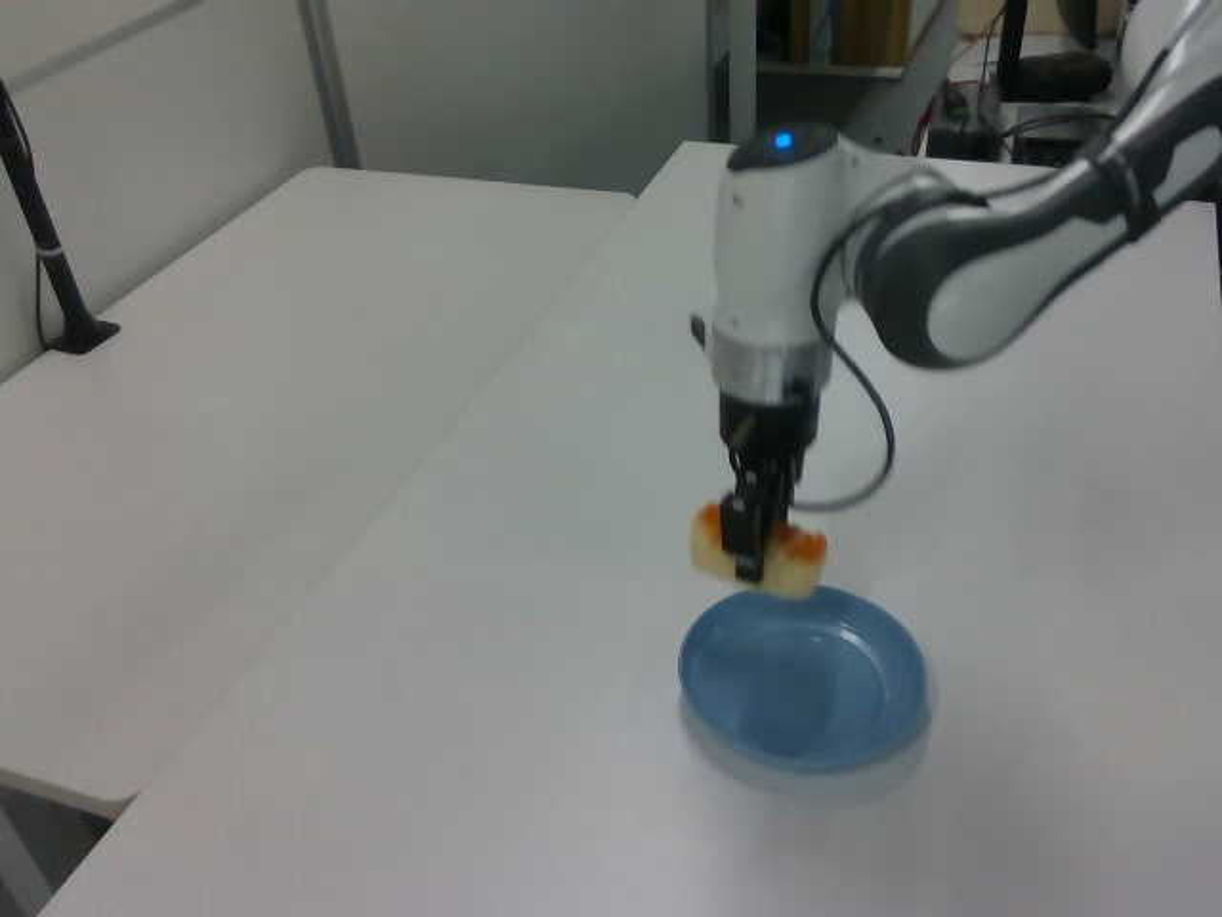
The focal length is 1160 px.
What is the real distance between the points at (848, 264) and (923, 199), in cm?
6.5
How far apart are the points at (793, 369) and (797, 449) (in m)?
0.075
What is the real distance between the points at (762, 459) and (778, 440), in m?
0.020
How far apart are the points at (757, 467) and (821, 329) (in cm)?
11.8
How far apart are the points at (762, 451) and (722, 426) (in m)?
0.036
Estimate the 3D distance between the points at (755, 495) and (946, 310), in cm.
22.6
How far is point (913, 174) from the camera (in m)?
0.761
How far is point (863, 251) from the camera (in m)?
0.747
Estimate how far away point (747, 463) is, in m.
0.854
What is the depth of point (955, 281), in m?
0.684
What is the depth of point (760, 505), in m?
0.881
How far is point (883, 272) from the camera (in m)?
0.714
